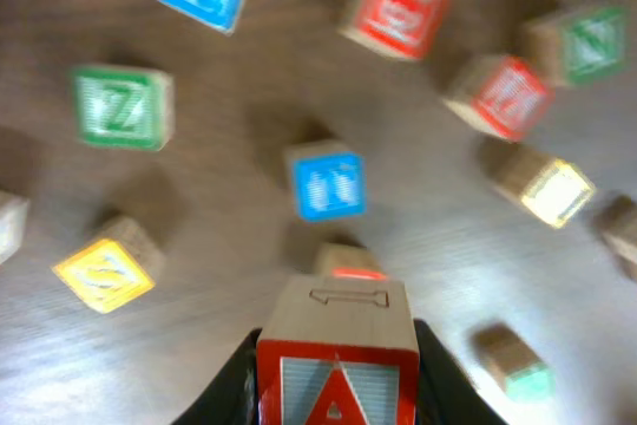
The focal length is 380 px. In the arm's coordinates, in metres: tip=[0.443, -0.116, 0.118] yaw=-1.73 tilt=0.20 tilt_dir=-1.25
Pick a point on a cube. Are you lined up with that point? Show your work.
Cube: at (337, 344)
Spot straight below the gripper: (289, 194)
Gap right in the picture: about -0.002 m
Gap up in the picture: about 0.018 m, after correcting for the viewing angle (in raw pixels, the point is below the landing spot)
Picture right, in the arm's axes = (cos(yaw), sin(yaw)) = (cos(-1.73), sin(-1.73)) = (-0.159, -0.987)
Picture up, in the arm's axes = (-sin(yaw), cos(yaw)) = (0.987, -0.159)
Move = gap right * picture right + gap up * picture up = -0.002 * (-0.159, -0.987) + 0.018 * (0.987, -0.159) = (0.018, -0.001) m
Goal = tip + move = (0.443, -0.116) + (0.018, -0.001) = (0.461, -0.117) m
Distance to move = sqrt(0.018^2 + (-0.001)^2) = 0.018 m
Lined up (within 0.02 m)? 0.018 < 0.02, so yes
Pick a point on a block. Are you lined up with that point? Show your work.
Block: at (110, 272)
Spot straight below the gripper: (289, 194)
Gap right in the picture: about -0.086 m
Gap up in the picture: about -0.024 m
Picture right, in the arm's axes = (cos(yaw), sin(yaw)) = (cos(-1.73), sin(-1.73)) = (-0.159, -0.987)
Picture up, in the arm's axes = (-sin(yaw), cos(yaw)) = (0.987, -0.159)
Move = gap right * picture right + gap up * picture up = -0.086 * (-0.159, -0.987) + (-0.024) * (0.987, -0.159) = (-0.010, 0.089) m
Goal = tip + move = (0.443, -0.116) + (-0.010, 0.089) = (0.433, -0.027) m
Distance to move = sqrt((-0.010)^2 + 0.089^2) = 0.090 m
Lined up (within 0.02 m)? 0.090 >= 0.02, so no
